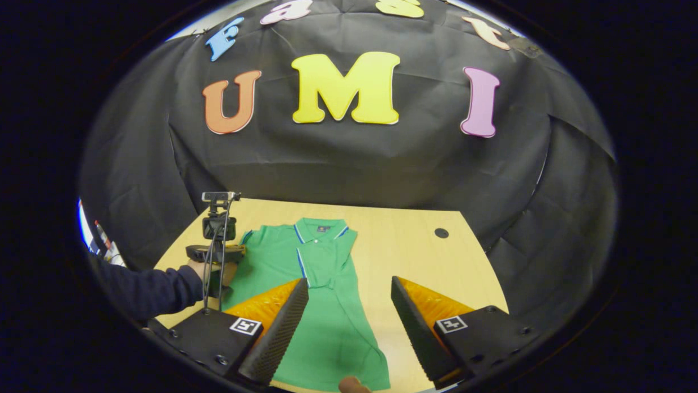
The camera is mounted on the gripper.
the light wooden table at (x=414, y=248) → the point at (x=391, y=159) length: 34.9 cm
more remote of the point at (x=279, y=261) and the point at (x=391, y=159): the point at (x=391, y=159)
depth of the light wooden table at (x=414, y=248): 51.9 cm
the point at (x=285, y=226) observed depth: 59.2 cm
more remote of the point at (x=356, y=191) and the point at (x=373, y=290): the point at (x=356, y=191)
lens-to-point at (x=465, y=203) distance: 68.6 cm
the point at (x=369, y=295) camera distance: 37.0 cm
